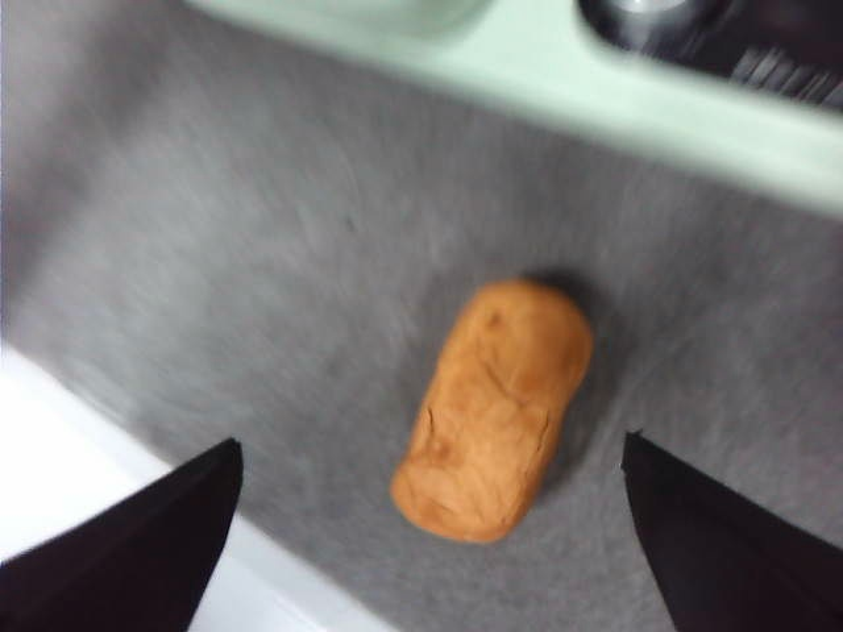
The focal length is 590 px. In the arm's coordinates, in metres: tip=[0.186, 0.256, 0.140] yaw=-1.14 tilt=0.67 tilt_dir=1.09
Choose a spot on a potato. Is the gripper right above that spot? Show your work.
Potato: pixel (494, 410)
Going straight down, the gripper lands at: (527, 438)
Gap right in the image ~ -0.009 m
Gap up in the image ~ 0.009 m
Image right, in the arm's axes = (cos(yaw), sin(yaw)) = (cos(-1.14), sin(-1.14)) = (0.418, -0.909)
Image up, in the arm's axes = (-sin(yaw), cos(yaw)) = (0.909, 0.418)
Move = gap right * image right + gap up * image up = -0.009 * (0.418, -0.909) + 0.009 * (0.909, 0.418) = (0.004, 0.012) m
Target = tip + move = (0.186, 0.256) + (0.004, 0.012) = (0.190, 0.268) m
Distance to move = sqrt(0.004**2 + 0.012**2) = 0.013 m
Lined up (within 0.02 m)? 0.013 < 0.02, so yes
